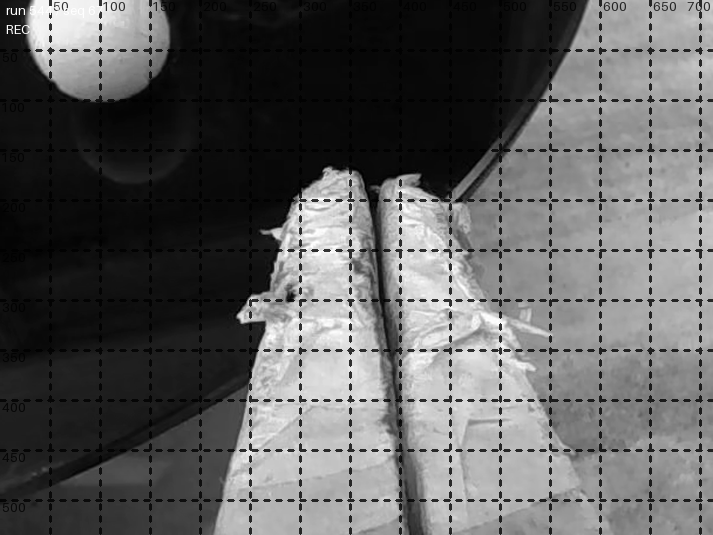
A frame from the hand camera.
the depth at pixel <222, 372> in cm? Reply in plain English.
Roughly 29.9 centimeters.
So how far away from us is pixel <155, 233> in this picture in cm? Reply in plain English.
Its depth is about 33.5 centimeters.
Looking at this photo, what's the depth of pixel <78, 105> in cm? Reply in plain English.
Roughly 37.8 centimeters.
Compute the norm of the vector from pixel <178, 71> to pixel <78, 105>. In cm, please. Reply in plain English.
Around 5.4 centimeters.
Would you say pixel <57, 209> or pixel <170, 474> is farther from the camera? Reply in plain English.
Pixel <170, 474>.
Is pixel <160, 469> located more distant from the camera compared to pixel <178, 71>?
Yep.
